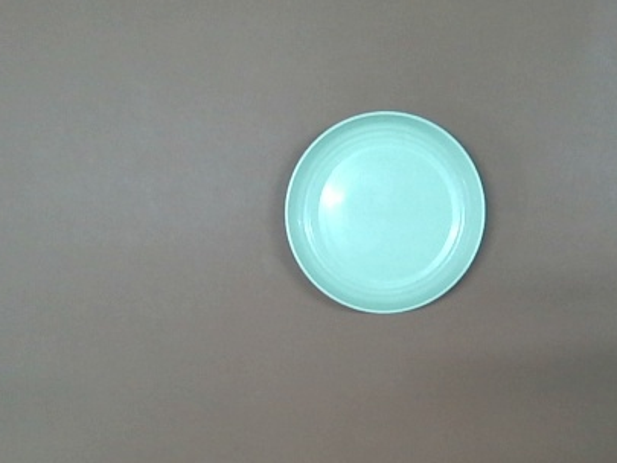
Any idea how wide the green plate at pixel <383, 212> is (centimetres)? 19.8 centimetres
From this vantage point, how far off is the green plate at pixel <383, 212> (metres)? 0.609 metres
